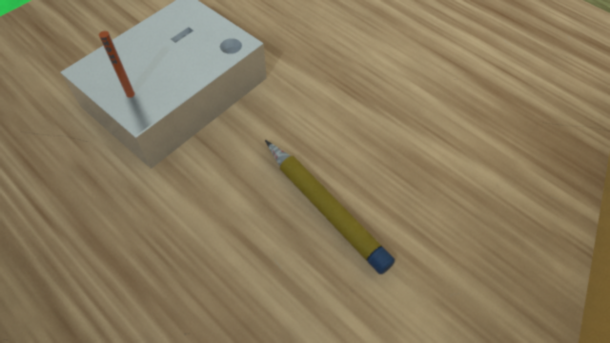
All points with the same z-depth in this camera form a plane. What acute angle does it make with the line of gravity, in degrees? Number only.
57
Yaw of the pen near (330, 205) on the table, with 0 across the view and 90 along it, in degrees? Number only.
50
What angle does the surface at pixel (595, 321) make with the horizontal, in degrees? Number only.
90
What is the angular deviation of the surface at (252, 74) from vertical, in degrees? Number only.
0
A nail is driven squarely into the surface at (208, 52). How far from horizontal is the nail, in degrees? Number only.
90
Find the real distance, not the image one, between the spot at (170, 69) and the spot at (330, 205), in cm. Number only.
11.9
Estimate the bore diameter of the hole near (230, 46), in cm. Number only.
1.3
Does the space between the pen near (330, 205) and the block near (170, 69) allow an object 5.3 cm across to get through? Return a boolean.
False
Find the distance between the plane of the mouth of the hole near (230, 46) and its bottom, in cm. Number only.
0.7
